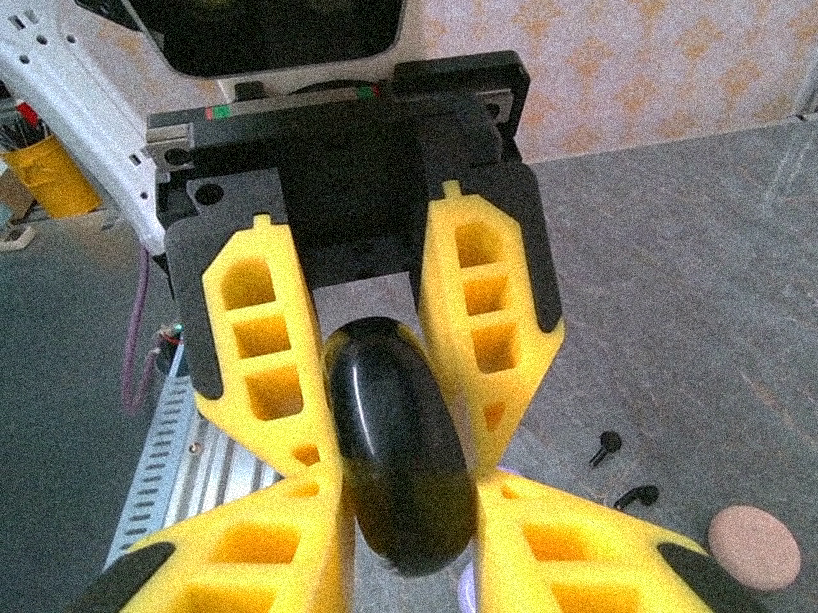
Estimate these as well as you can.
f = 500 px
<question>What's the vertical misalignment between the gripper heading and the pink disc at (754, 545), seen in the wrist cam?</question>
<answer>In the wrist view, the vertical jog that puts the tool tip in line with the pink disc at (754, 545) is 20 cm down.</answer>
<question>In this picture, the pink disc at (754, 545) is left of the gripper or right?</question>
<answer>Compared with the jaws, the pink disc at (754, 545) is off to the right.</answer>
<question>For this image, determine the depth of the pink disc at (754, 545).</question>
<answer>Looking through the camera, the pink disc at (754, 545) is about 31 cm away.</answer>
